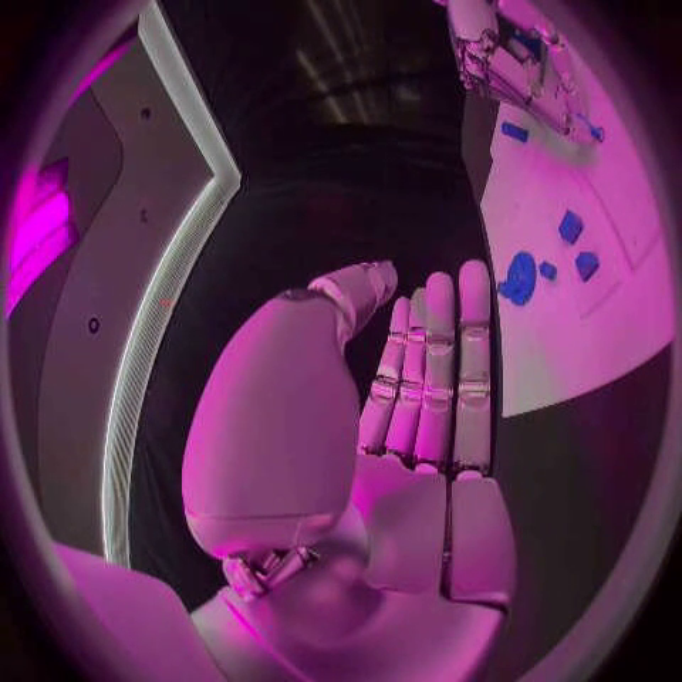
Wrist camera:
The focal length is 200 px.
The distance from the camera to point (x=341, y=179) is one thousand forty-five millimetres.
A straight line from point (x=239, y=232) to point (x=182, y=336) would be seven hundred forty-one millimetres long.
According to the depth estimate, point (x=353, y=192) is nine hundred seventy-six millimetres from the camera.
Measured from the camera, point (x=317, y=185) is one thousand one hundred one millimetres away.
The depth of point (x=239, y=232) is one thousand two hundred thirty-six millimetres.
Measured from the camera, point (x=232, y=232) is one thousand two hundred eighty-three millimetres away.
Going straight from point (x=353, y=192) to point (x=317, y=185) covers two hundred ninety-two millimetres.
